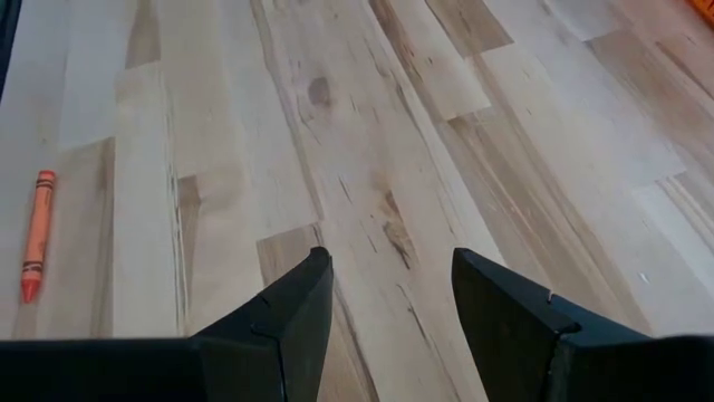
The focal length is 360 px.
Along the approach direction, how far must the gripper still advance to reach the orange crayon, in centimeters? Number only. 11.0
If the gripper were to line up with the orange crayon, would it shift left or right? left
